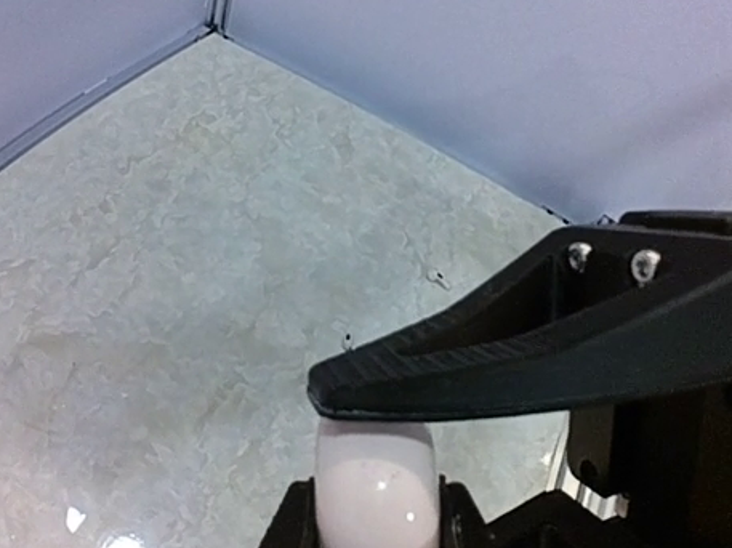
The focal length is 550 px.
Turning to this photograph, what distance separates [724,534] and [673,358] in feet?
0.167

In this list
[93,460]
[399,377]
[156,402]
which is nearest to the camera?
[399,377]

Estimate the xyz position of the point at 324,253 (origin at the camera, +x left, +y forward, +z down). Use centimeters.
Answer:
(4.7, 61.5, -2.3)

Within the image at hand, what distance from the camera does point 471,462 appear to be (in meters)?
0.513

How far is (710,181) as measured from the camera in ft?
2.250

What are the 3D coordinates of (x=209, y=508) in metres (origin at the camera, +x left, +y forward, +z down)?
(0.131, 0.419, 0.199)

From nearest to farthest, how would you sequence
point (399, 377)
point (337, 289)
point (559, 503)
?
1. point (399, 377)
2. point (559, 503)
3. point (337, 289)

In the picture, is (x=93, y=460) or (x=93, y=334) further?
(x=93, y=334)

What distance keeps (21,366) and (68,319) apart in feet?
0.217

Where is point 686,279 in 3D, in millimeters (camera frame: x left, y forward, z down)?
(-50, 76, 2)

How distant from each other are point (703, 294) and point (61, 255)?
1.881ft

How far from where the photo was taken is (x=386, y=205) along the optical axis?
2.256 ft

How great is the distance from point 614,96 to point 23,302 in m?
0.767

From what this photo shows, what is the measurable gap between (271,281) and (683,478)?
0.502 m

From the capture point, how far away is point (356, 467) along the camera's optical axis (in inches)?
3.25

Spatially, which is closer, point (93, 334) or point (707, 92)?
point (93, 334)

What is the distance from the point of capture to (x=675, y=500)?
0.105 m

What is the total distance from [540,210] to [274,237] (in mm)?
403

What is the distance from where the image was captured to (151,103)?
67.8 centimetres

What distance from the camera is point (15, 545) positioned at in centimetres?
34.4

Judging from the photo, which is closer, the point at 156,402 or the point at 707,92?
the point at 156,402

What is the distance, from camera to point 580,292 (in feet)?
0.366

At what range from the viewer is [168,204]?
0.591 m
